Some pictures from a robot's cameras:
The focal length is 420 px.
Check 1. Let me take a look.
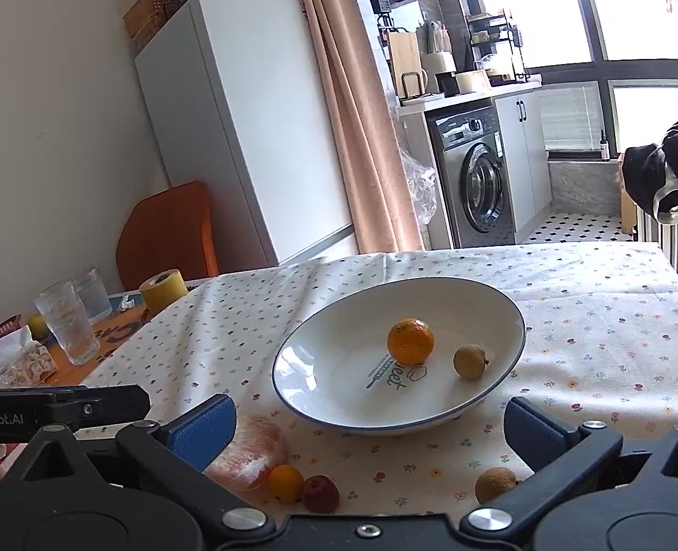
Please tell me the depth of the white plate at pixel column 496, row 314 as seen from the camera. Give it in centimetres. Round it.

34

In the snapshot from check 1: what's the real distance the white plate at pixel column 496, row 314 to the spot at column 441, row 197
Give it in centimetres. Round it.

146

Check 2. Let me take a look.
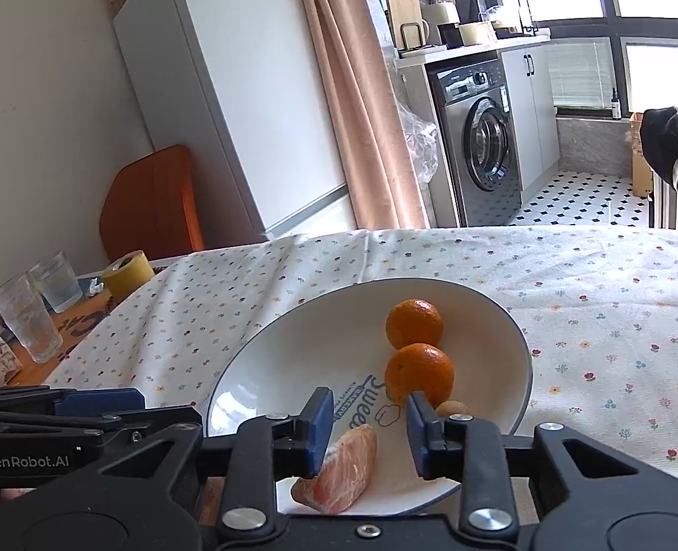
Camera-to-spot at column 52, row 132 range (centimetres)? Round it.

110

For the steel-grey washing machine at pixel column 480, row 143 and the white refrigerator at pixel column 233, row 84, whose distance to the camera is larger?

steel-grey washing machine

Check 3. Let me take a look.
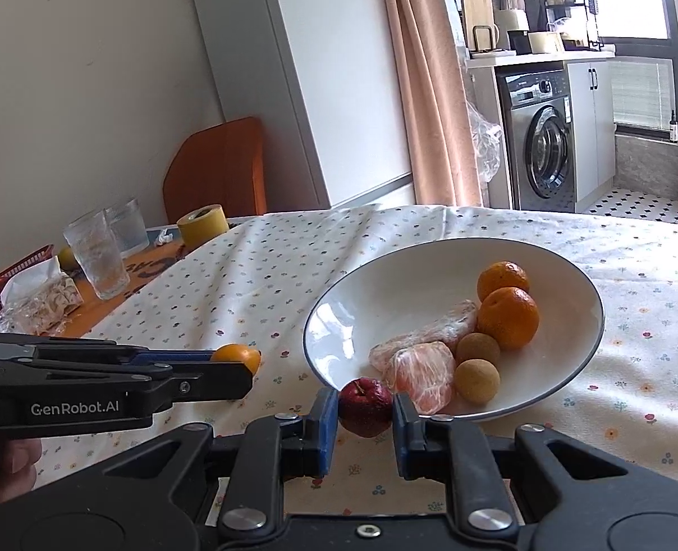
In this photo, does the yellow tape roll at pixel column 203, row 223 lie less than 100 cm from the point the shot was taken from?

yes

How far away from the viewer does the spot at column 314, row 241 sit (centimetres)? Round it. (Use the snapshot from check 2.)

52

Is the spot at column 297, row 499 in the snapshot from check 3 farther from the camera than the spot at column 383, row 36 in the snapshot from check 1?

no

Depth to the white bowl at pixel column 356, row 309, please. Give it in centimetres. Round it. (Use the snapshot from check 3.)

34

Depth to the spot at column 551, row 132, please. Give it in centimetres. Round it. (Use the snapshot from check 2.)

228

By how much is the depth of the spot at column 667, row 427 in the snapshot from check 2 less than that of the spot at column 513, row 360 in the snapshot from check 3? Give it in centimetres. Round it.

8

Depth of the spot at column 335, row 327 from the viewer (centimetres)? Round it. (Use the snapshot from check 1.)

41

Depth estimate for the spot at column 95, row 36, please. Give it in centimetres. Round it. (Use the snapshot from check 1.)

118

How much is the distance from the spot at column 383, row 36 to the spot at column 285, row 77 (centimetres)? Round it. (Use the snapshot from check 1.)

68

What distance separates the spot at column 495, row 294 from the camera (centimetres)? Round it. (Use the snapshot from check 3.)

27

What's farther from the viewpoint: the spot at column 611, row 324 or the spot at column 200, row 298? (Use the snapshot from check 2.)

spot at column 200, row 298

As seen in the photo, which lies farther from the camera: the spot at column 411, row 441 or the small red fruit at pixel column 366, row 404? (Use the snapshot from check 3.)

small red fruit at pixel column 366, row 404

